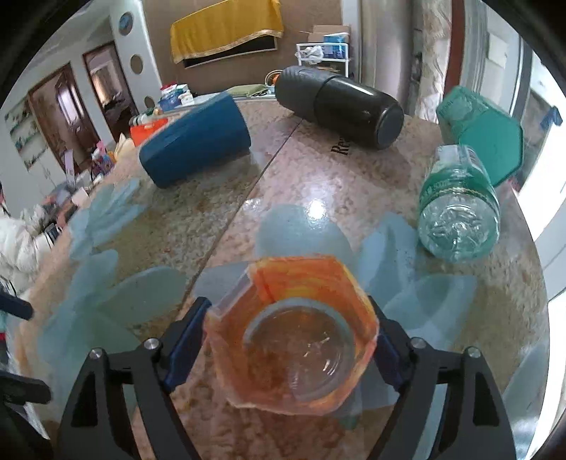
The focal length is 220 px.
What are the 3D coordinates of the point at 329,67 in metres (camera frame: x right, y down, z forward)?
(0.286, -1.136, 1.062)

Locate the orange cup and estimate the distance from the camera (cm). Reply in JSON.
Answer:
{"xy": [294, 339], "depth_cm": 11.5}

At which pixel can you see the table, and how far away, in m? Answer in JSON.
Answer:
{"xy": [318, 184], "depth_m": 0.190}

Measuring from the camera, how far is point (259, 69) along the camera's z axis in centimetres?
147.1

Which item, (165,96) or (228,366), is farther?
(165,96)

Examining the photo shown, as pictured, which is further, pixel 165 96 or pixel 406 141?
pixel 165 96

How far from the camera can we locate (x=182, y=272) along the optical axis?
0.149 m

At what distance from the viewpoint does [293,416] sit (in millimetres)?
88

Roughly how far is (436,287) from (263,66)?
206.4 centimetres

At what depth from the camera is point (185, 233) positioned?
172 millimetres

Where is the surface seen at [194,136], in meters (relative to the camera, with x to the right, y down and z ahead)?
(-0.091, -0.105, 0.185)

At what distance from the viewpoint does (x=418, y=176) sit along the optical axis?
187 mm

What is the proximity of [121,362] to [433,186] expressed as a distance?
18.2cm

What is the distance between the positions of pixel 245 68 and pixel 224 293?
2.131m

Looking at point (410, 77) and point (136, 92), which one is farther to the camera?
point (136, 92)

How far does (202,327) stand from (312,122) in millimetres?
286

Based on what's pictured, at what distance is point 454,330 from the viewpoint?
10.0cm

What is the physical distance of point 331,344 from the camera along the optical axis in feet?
0.361

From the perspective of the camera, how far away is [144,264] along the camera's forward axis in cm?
15.8
